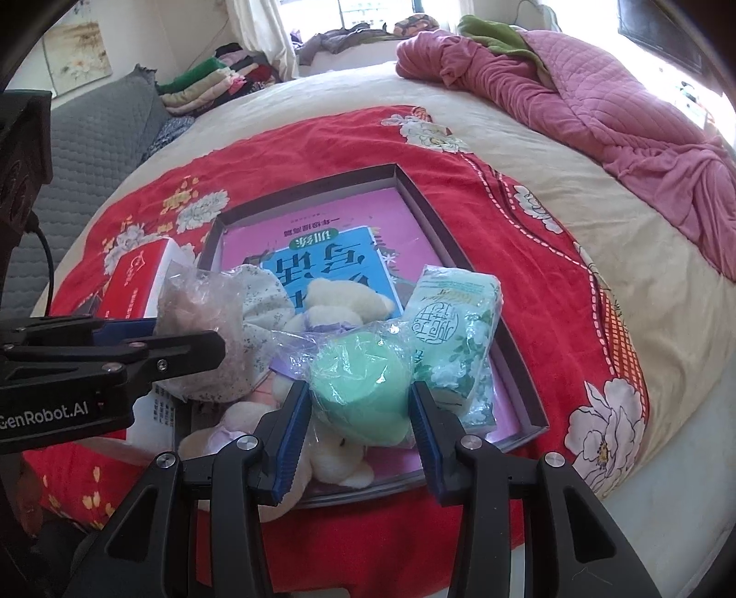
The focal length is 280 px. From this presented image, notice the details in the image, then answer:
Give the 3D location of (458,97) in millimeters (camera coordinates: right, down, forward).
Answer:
(268, -607, 589)

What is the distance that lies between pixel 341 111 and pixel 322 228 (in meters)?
0.508

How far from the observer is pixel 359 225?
278 millimetres

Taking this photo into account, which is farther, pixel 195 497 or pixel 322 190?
pixel 322 190

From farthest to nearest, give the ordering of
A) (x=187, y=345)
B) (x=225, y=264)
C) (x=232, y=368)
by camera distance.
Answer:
1. (x=225, y=264)
2. (x=232, y=368)
3. (x=187, y=345)

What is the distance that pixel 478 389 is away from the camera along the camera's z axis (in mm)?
139

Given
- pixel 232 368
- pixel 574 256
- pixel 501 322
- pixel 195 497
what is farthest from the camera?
pixel 574 256

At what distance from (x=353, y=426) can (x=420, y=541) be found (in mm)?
96

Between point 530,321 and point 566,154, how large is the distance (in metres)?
0.427

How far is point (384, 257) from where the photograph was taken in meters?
0.248

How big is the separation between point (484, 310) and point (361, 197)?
0.725 feet

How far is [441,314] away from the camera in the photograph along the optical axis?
0.477 ft

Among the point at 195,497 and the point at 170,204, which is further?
the point at 170,204

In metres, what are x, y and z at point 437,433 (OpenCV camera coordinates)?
(0.024, 0.037, 0.082)

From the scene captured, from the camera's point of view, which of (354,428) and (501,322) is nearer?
(354,428)

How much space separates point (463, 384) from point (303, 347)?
3.37 inches

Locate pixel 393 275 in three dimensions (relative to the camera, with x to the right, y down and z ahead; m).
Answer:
(0.026, -0.033, 0.234)

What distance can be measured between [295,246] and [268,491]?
0.811ft

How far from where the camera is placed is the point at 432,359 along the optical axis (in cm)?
13.2

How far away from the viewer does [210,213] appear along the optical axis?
0.369 m

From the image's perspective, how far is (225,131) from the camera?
0.705 m

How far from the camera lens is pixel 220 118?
0.918 meters

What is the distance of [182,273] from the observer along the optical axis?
4.69 inches
